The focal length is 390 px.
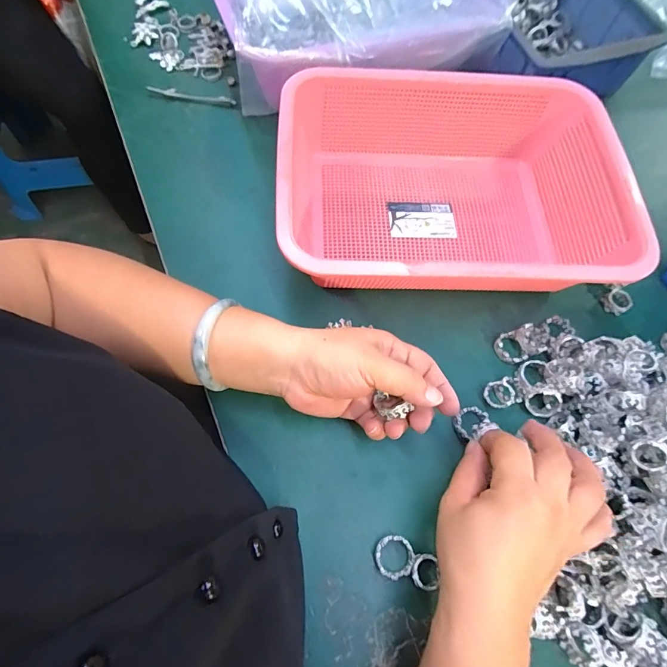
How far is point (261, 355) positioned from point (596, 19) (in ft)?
1.966

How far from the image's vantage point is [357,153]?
1.403 ft

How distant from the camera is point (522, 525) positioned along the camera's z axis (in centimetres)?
22.3

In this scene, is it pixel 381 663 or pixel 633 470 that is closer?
pixel 381 663

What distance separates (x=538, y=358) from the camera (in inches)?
13.85

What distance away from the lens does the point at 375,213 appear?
1.326 ft

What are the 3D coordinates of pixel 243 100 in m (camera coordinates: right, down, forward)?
(-0.096, -0.246, 0.407)

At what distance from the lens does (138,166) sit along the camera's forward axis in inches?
16.16

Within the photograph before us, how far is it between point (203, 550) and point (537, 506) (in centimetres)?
18.3

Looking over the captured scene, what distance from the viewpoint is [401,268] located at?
0.291 meters

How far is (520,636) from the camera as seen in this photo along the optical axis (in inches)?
8.85

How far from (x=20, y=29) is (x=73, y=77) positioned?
0.369 feet

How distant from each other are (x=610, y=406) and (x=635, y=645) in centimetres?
15.8

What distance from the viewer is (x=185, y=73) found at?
45.7cm

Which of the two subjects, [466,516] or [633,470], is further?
[633,470]

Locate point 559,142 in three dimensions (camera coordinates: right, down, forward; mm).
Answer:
(225, -191, 403)

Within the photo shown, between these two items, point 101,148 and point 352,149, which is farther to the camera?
point 101,148

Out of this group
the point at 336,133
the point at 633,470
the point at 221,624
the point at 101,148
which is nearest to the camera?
the point at 221,624

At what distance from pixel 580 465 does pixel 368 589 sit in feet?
0.556

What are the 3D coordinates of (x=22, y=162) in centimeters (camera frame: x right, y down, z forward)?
(-83.9, -46.2, 101.0)

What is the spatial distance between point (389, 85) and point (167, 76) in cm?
27.1

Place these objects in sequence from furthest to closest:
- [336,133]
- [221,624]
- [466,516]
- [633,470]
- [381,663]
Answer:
[336,133]
[633,470]
[381,663]
[466,516]
[221,624]

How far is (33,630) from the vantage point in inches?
4.84
